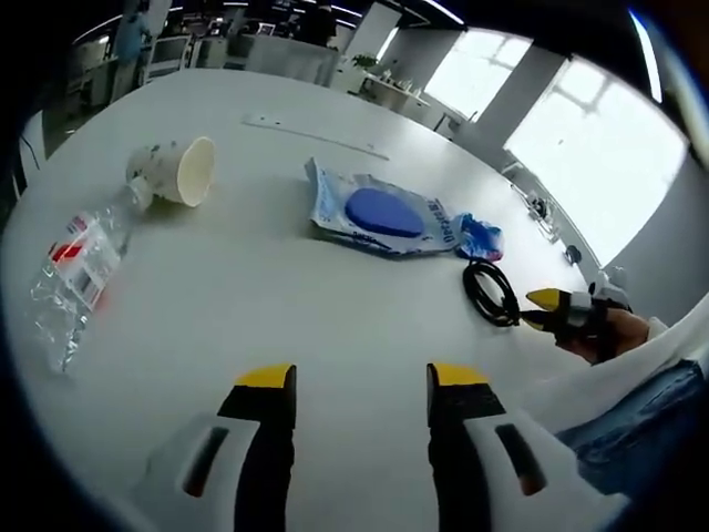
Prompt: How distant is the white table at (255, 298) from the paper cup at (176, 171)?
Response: approx. 12.3 cm

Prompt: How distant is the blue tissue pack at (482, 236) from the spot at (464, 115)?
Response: approx. 338.3 cm

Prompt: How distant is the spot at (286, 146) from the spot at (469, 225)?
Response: approx. 32.2 cm

